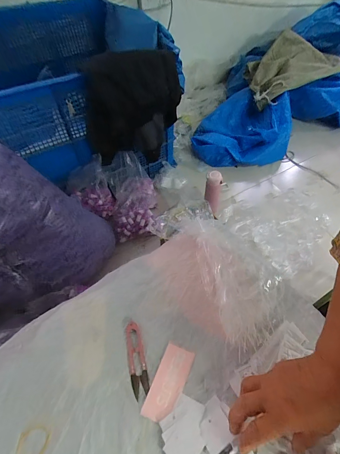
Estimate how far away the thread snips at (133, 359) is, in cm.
39.9
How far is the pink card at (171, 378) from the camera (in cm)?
38.7
